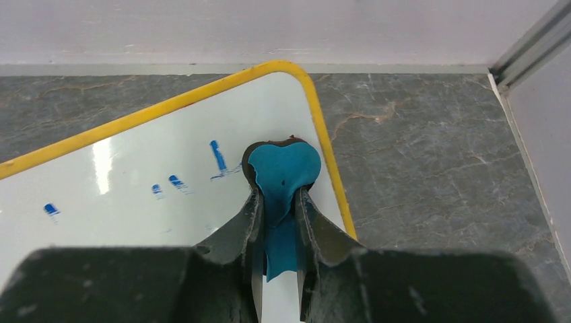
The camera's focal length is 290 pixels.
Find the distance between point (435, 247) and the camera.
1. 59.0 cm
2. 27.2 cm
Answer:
2
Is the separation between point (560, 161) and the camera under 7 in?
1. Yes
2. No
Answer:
2
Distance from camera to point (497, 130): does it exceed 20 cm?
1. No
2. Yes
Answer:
2
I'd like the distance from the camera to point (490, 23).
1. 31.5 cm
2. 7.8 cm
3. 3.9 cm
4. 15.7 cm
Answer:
1
